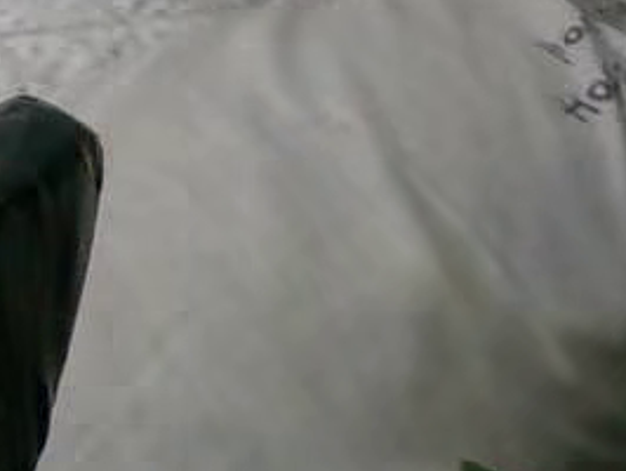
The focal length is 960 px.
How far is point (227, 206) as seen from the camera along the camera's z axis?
367 mm

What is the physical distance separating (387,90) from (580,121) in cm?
9.7

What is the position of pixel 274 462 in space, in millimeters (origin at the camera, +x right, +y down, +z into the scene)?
(-12, 69, 310)

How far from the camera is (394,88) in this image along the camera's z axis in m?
0.442

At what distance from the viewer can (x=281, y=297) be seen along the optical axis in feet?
1.122

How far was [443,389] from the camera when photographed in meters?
0.342

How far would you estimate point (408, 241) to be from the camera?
37.0cm

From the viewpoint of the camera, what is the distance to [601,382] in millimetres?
382

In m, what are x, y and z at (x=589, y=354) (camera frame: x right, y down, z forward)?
(0.108, 0.046, 0.381)

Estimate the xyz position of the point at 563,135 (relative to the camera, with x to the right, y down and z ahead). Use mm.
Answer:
(118, -47, 447)

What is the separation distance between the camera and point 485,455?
0.342 m

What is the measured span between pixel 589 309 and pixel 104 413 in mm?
195

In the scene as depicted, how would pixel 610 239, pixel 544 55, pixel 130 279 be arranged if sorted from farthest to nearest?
pixel 544 55
pixel 610 239
pixel 130 279

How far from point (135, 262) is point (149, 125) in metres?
0.083

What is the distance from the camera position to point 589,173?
43.4cm

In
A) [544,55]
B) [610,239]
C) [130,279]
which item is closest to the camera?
[130,279]

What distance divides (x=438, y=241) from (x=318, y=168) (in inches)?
2.23

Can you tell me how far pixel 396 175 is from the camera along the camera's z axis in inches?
15.48

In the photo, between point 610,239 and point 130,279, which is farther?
point 610,239

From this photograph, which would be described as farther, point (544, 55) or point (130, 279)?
point (544, 55)

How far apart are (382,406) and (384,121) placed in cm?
13.9

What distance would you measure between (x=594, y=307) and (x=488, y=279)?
0.166ft
